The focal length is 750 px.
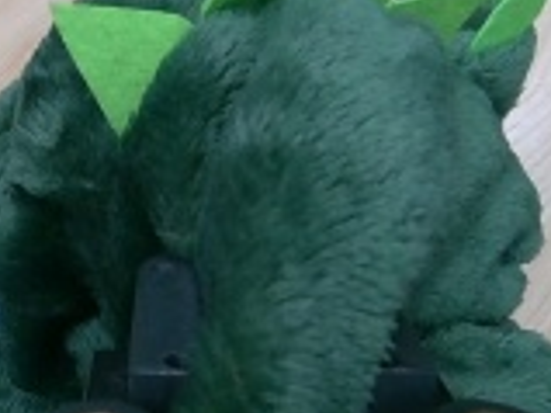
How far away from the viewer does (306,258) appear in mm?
75

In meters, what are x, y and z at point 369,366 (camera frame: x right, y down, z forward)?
(0.009, 0.015, 0.073)

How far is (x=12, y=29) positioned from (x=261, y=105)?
0.35m

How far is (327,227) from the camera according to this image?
7.5cm

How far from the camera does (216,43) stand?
0.09 metres

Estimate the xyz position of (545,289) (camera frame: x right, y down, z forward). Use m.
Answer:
(0.115, 0.037, 0.341)

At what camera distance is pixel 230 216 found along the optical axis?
8.0 centimetres

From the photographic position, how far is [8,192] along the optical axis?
118 millimetres

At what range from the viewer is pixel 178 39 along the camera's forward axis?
9.4cm

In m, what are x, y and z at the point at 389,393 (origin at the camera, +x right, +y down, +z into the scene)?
(0.011, 0.019, 0.076)

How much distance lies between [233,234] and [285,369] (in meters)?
0.02

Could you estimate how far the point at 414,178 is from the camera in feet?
0.26

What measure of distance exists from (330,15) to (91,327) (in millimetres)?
71

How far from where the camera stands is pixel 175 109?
89 millimetres

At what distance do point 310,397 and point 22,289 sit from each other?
0.07m

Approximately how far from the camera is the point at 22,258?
0.12 meters
